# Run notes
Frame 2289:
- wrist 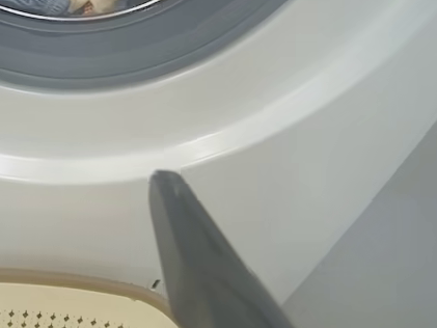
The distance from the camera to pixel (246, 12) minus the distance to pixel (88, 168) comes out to -6.0 cm.
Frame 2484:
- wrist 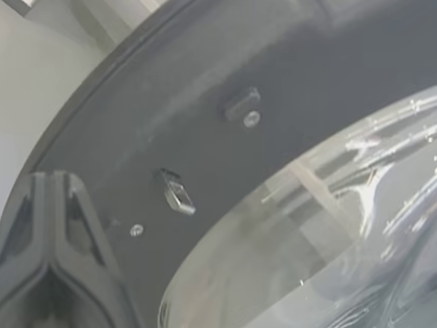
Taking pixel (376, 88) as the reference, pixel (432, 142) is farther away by 3.5 cm.
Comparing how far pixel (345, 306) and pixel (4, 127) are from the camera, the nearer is pixel (345, 306).
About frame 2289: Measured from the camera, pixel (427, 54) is 36.3 cm away.
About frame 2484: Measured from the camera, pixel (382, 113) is 24.0 cm away.
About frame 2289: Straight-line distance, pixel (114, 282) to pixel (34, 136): 14.5 cm.
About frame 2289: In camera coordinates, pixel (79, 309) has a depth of 43.6 cm.
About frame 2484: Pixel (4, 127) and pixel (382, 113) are 84.4 cm apart.
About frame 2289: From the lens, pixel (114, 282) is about 43.0 cm away.
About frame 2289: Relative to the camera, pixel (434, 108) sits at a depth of 40.3 cm.
